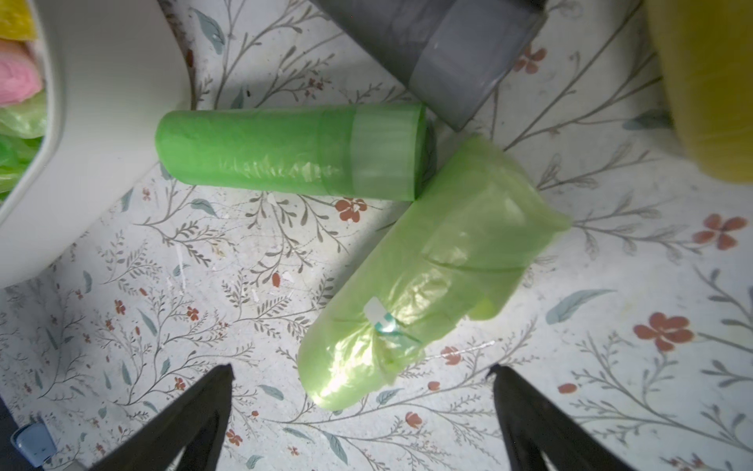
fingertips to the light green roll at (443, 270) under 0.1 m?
yes
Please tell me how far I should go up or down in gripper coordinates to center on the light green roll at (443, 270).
0.028 m up
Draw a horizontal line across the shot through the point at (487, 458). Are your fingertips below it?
no
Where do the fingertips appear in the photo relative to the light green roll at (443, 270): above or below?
below
